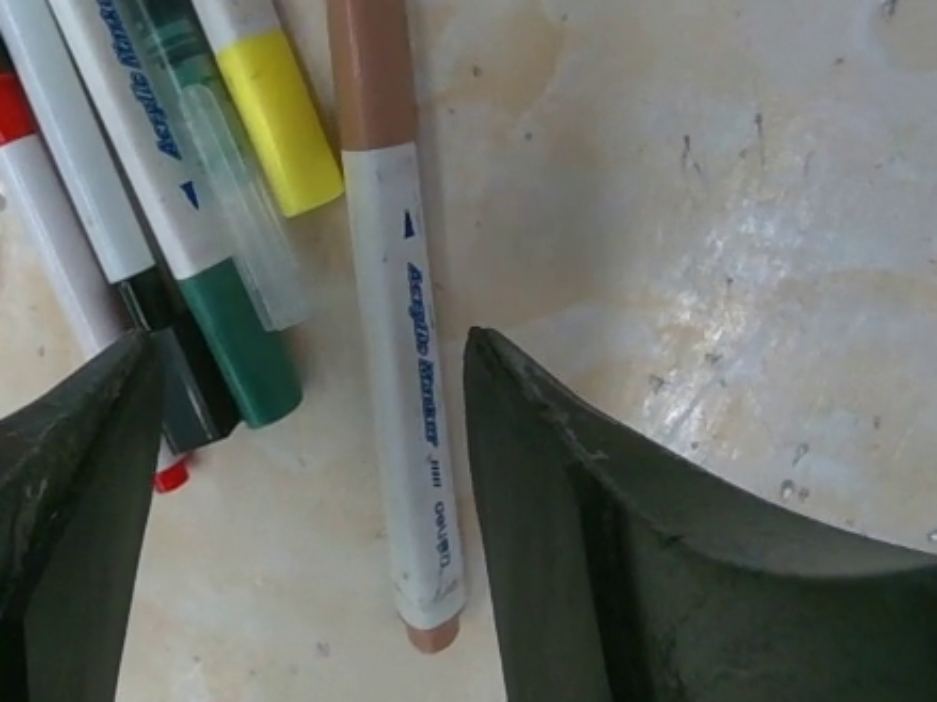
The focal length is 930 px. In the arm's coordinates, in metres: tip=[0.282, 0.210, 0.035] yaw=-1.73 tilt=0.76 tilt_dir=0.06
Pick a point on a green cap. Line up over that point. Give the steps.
Green cap: pixel (252, 359)
Spot straight below the gripper: (337, 326)
Error right in the image ≈ -0.013 m
Error up in the image ≈ -0.005 m
Image right, in the arm's axes = (cos(yaw), sin(yaw)) = (cos(-1.73), sin(-1.73)) = (-0.159, -0.987)
Image up, in the arm's axes = (-sin(yaw), cos(yaw)) = (0.987, -0.159)
Move = error right × image right + error up × image up = -0.013 × (-0.159, -0.987) + (-0.005) × (0.987, -0.159) = (-0.003, 0.014) m
Target = tip + move = (0.282, 0.210) + (-0.003, 0.014) = (0.279, 0.224) m
Distance to move = √((-0.003)² + 0.014²) = 0.014 m
Lined up before moving (within 0.02 m)? 0.014 < 0.02, so yes
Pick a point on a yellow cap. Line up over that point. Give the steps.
Yellow cap: pixel (259, 67)
Spot straight below the gripper: (337, 326)
Error right in the image ≈ -0.011 m
Error up in the image ≈ 0.046 m
Image right, in the arm's axes = (cos(yaw), sin(yaw)) = (cos(-1.73), sin(-1.73)) = (-0.159, -0.987)
Image up, in the arm's axes = (-sin(yaw), cos(yaw)) = (0.987, -0.159)
Move = error right × image right + error up × image up = -0.011 × (-0.159, -0.987) + 0.046 × (0.987, -0.159) = (0.047, 0.004) m
Target = tip + move = (0.282, 0.210) + (0.047, 0.004) = (0.329, 0.214) m
Distance to move = √(0.047² + 0.004²) = 0.047 m
Lined up before moving (within 0.02 m)? 0.047 ≥ 0.02, so no
